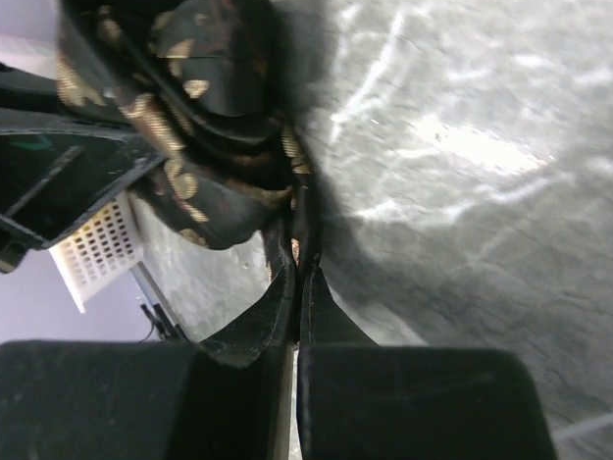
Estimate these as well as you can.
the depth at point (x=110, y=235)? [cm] 52.0 centimetres
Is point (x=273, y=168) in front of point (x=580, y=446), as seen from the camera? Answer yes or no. no
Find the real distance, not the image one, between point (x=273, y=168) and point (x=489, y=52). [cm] 8.4 centimetres
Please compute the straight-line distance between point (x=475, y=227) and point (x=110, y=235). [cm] 52.1 centimetres
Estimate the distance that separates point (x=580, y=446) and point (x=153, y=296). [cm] 66.4 centimetres
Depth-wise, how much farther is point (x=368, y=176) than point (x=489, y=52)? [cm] 4.4 centimetres
